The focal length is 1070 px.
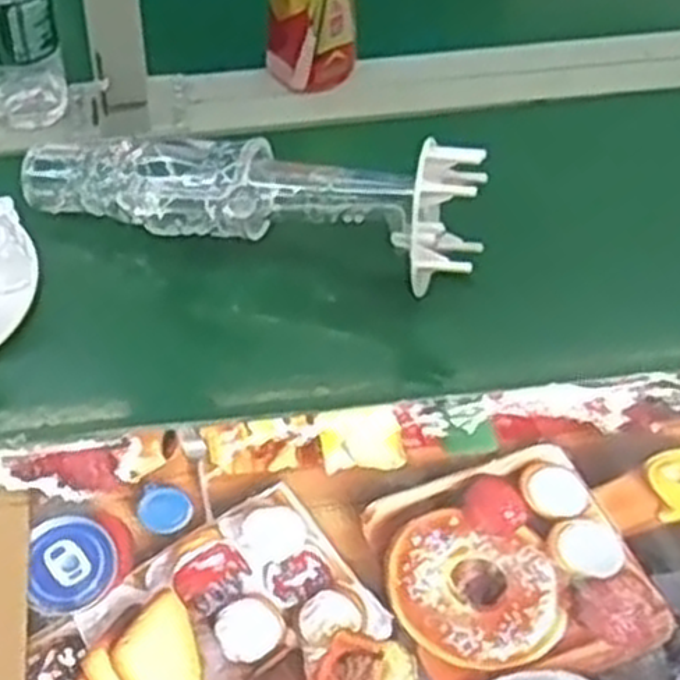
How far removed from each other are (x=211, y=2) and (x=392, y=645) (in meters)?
0.793

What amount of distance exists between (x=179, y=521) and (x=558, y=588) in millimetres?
209

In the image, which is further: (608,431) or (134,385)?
(134,385)

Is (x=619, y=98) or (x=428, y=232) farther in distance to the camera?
(x=619, y=98)

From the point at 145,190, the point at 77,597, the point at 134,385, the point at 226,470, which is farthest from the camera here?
the point at 134,385

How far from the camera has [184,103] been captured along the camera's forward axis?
2.914ft

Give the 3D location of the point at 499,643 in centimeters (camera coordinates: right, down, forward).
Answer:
(8.1, 15.5, 57.8)

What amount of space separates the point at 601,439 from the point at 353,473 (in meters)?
0.162

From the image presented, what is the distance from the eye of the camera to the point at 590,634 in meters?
0.588

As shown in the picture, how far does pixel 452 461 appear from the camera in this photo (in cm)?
65.7

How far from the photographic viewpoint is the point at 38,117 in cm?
84.8

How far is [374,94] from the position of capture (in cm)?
93.1

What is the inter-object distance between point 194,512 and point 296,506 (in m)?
0.059

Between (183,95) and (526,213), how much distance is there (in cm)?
36.6

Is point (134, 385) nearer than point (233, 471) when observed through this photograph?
No

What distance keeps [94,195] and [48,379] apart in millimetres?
137

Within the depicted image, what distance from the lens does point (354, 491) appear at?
63.7 centimetres

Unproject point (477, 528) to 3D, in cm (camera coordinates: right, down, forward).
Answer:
(7.6, 10.6, 62.7)

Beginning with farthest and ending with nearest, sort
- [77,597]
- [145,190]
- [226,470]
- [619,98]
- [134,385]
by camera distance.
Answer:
[619,98] > [134,385] > [145,190] > [226,470] > [77,597]

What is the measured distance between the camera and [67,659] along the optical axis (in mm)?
554

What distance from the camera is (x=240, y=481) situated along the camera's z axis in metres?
0.635

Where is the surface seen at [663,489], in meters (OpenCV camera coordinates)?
(0.186, 0.086, 0.655)

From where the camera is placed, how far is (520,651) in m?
0.576
